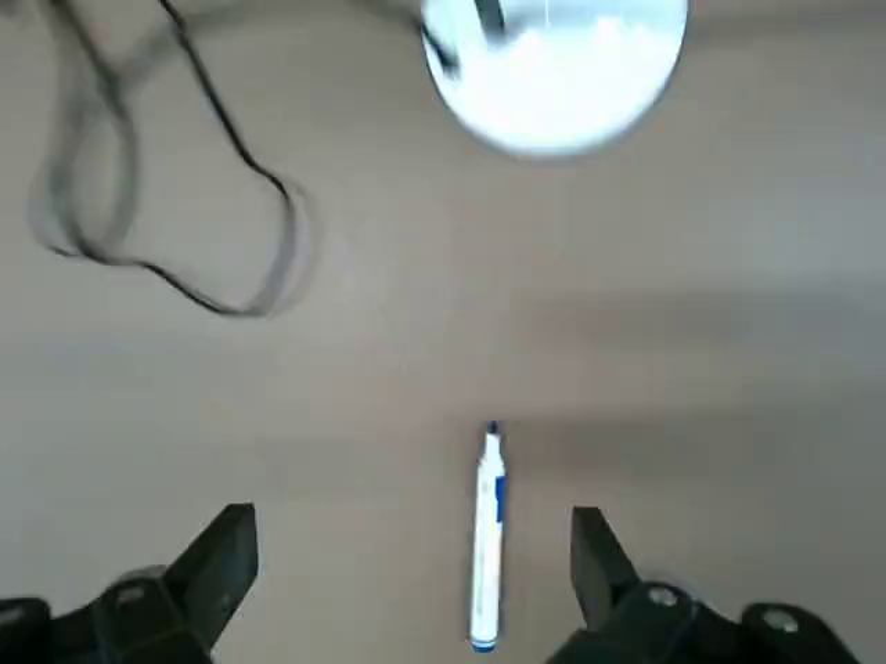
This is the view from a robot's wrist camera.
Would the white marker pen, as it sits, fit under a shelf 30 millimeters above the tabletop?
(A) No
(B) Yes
B
